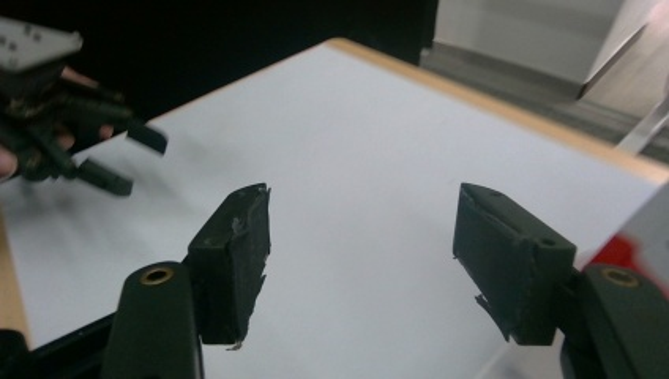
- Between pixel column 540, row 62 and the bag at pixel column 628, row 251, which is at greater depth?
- Pixel column 540, row 62.
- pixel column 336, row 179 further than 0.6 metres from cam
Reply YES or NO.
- NO.
